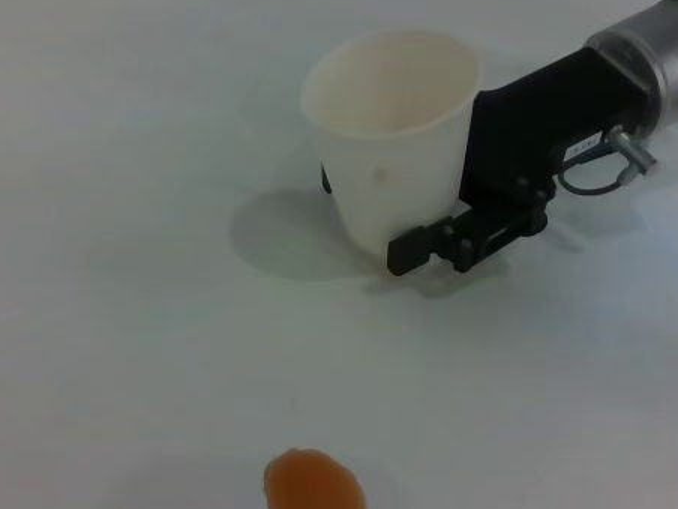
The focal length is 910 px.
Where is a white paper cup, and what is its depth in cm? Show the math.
Pixel: (387, 101)
Edge pixels: (372, 33), (440, 218)
Apparent span = √((440 − 372)² + (218 − 33)²) = 197 px
Actual span ≈ 8.4 cm
Depth = focal length × actual span ÷ apparent span = 910 × 8.4 ÷ 197 = 38.8 cm
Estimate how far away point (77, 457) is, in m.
0.32
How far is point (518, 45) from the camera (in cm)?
65.6
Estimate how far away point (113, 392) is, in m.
0.34
